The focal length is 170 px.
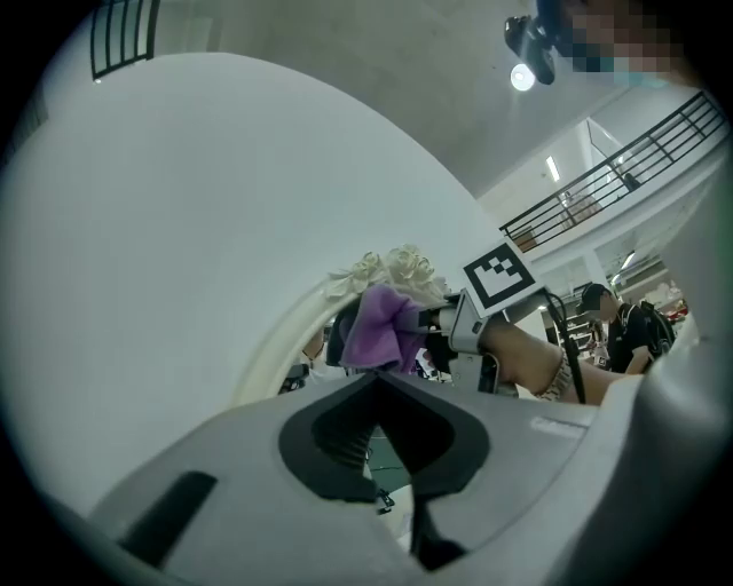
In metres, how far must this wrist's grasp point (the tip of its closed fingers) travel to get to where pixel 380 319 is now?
0.132

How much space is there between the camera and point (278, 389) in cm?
16.0

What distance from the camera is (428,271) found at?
0.314 m

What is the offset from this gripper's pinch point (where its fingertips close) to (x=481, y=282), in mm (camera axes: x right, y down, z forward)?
(100, -61, 41)

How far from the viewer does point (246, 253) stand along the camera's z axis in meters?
0.190

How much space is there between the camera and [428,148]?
333.8 cm

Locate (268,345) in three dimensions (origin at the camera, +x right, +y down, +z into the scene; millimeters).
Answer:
(-110, 60, 168)

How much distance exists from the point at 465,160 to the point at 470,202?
12.202 ft

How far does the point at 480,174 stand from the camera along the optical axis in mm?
3279

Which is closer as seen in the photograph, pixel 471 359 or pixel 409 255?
pixel 471 359

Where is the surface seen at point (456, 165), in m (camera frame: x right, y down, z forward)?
(2.115, -3.065, 3.449)

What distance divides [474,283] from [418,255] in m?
0.172

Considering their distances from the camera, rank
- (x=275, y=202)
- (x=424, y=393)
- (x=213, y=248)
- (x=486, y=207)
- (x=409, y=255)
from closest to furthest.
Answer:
(x=424, y=393)
(x=213, y=248)
(x=275, y=202)
(x=409, y=255)
(x=486, y=207)

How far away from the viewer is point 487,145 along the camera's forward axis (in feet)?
8.871

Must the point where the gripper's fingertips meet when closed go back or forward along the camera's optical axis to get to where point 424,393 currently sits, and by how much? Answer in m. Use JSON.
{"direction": "back", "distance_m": 0.034}

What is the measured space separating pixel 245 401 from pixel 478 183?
5.133 meters

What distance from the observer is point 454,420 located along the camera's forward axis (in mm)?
54

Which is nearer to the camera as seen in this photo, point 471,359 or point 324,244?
point 471,359

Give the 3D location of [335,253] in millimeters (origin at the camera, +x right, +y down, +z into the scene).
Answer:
(-54, -56, 259)

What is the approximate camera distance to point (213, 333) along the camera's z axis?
144mm

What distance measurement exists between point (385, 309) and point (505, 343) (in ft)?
0.507

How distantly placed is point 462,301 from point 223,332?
255 millimetres

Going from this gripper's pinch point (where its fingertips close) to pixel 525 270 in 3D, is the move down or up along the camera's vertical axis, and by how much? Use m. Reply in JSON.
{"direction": "up", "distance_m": 0.071}

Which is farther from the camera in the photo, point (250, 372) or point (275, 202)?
point (275, 202)

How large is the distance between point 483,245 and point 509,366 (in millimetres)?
767

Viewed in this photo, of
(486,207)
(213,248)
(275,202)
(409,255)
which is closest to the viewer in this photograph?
(213,248)

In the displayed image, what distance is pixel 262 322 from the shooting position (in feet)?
0.576
